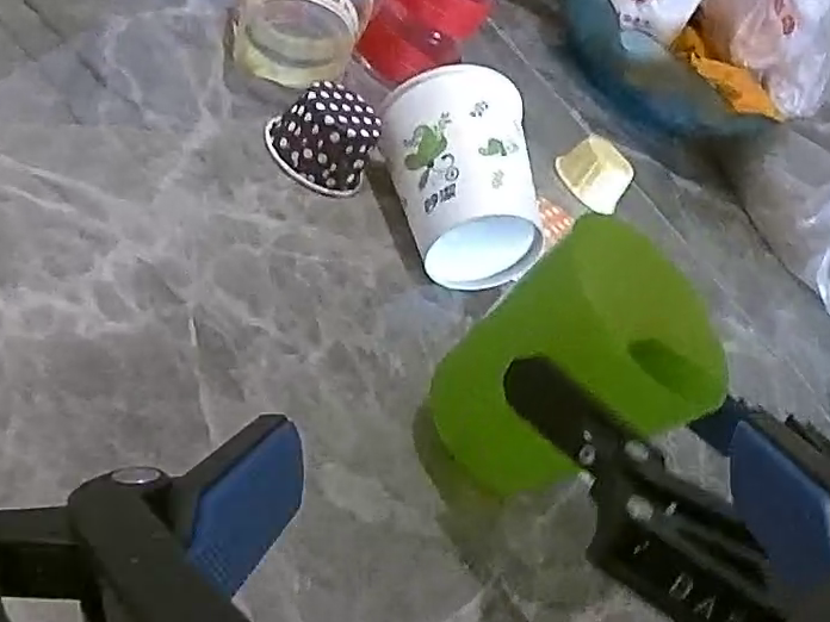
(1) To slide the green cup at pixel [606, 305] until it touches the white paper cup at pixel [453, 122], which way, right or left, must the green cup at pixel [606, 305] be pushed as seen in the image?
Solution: left
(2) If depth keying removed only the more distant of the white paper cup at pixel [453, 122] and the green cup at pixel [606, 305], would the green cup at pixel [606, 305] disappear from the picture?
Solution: no
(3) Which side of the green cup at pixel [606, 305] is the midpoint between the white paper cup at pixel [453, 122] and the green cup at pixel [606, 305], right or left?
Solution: left
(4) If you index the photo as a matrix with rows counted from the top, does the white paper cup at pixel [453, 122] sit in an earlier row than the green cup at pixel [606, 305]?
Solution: yes
